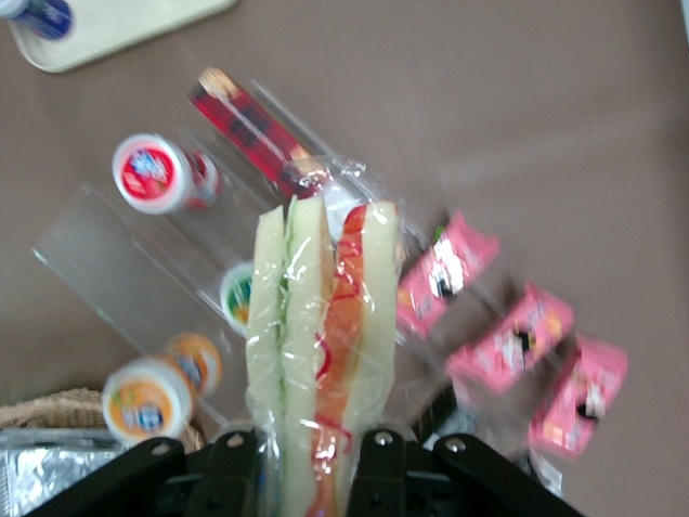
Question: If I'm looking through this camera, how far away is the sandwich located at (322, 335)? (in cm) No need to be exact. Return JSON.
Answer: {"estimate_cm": 13}

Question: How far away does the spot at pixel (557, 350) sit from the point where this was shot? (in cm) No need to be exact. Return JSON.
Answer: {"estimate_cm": 48}

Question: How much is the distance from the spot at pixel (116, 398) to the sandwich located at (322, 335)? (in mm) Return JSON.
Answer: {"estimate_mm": 218}

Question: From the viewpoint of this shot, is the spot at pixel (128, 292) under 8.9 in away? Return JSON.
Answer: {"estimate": false}

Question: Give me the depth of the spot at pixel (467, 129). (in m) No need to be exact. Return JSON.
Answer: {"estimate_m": 0.46}

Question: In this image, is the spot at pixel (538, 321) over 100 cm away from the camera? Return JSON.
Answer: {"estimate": false}

